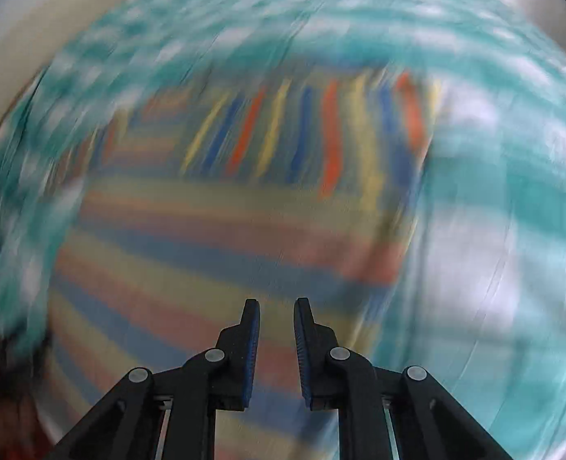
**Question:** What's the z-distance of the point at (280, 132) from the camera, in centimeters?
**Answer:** It's 21.8 cm away.

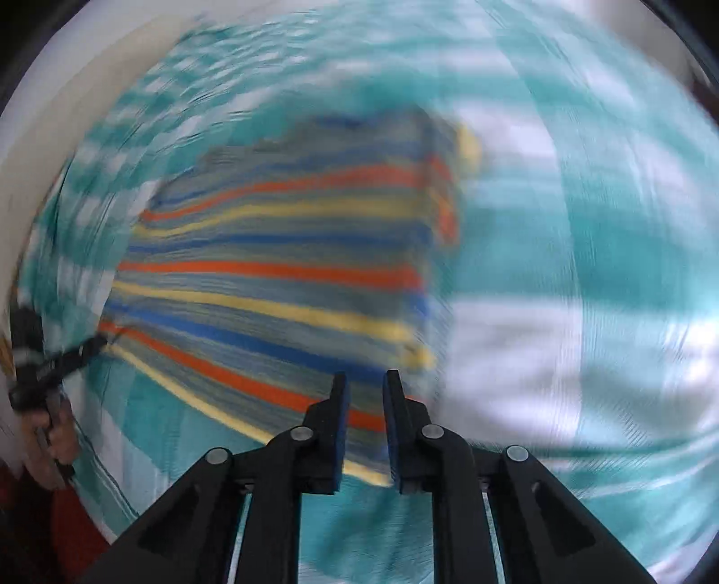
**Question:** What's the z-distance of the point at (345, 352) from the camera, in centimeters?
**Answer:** It's 13.8 cm away.

